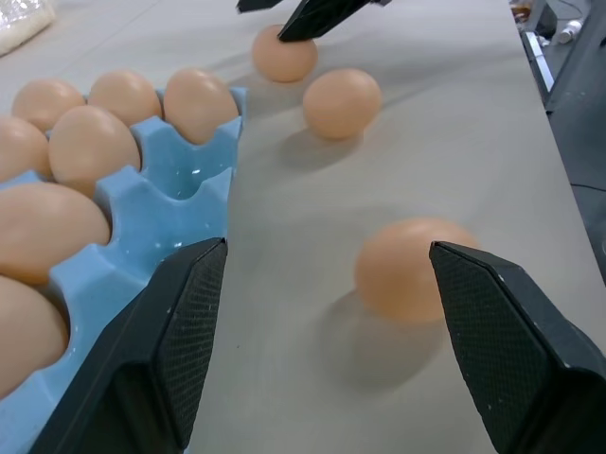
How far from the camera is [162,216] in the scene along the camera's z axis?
16.5 centimetres

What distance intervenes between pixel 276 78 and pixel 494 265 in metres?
0.255

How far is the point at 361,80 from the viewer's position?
21.6cm

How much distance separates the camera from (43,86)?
21.1cm

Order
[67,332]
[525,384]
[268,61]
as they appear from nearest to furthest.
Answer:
[525,384]
[67,332]
[268,61]

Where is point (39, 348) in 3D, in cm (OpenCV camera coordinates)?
(-8.1, 3.7, 11.3)

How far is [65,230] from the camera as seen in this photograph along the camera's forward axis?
5.31 inches

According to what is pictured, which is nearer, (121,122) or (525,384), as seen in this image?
(525,384)

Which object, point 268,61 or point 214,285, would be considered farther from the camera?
point 268,61

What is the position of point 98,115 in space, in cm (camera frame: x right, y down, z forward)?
(-9.8, -5.4, 17.7)

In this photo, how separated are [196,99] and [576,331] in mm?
200

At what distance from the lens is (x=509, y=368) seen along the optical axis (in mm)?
66

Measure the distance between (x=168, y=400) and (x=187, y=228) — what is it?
116 millimetres

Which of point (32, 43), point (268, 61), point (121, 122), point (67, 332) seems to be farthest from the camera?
point (32, 43)

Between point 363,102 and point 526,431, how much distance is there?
0.187m

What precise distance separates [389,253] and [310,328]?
0.160 ft

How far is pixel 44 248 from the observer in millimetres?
128

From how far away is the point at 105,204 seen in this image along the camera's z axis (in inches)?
6.19

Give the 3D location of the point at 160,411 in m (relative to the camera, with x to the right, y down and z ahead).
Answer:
(-0.024, 0.030, 0.061)

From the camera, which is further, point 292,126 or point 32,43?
point 32,43

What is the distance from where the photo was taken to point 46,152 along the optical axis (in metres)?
0.182

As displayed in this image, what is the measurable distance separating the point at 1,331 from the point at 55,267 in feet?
0.090

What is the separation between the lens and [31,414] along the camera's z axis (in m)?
0.098
